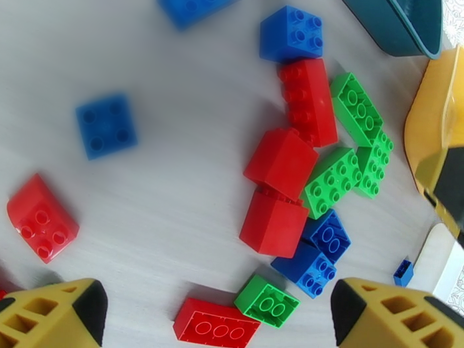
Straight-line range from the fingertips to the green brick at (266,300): 0.13 m.
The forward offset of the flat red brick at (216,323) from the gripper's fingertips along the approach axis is 0.06 m.
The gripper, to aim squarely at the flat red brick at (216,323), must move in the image down.
